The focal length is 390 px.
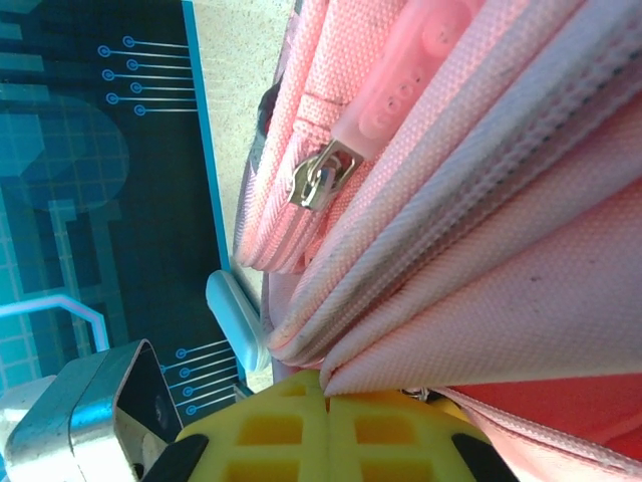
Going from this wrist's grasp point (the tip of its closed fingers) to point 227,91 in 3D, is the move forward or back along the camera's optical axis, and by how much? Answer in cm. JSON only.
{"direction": "forward", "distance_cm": 46.0}

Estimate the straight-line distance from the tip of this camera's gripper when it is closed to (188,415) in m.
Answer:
0.730

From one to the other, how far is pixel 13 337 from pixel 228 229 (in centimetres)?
35.5

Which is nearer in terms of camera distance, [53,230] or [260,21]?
[260,21]

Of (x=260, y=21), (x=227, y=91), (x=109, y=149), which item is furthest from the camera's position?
(x=109, y=149)

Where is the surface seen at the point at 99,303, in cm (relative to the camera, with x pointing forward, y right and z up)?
(64.0, -36.5, -9.6)

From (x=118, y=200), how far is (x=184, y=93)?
22.0cm

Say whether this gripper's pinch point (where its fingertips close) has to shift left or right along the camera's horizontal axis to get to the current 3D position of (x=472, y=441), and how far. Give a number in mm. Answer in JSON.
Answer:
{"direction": "right", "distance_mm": 22}

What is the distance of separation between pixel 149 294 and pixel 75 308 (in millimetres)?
112

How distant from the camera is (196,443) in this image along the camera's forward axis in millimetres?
60

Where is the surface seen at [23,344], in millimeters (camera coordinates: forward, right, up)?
(589, -453, -151)

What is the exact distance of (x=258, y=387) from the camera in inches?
25.64

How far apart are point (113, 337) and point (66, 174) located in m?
0.274

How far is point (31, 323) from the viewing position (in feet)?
1.945

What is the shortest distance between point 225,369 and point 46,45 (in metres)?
0.609

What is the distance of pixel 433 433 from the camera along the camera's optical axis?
2.46 inches

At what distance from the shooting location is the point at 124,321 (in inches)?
26.00

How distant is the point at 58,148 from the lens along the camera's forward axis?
600 mm

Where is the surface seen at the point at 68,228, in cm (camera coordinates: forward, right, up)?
(61.2, -39.9, 2.6)

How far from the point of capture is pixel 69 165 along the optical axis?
1.999ft

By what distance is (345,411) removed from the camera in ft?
0.228

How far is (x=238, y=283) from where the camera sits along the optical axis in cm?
61.9

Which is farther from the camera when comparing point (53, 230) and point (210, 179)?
point (210, 179)

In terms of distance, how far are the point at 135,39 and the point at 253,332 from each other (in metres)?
0.522

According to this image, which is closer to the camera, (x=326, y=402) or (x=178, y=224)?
(x=326, y=402)

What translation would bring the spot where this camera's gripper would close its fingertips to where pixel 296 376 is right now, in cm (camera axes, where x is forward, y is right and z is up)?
(-0.7, -0.7, 0.6)

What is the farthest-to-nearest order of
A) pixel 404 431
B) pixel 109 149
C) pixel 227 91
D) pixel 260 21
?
pixel 109 149
pixel 227 91
pixel 260 21
pixel 404 431
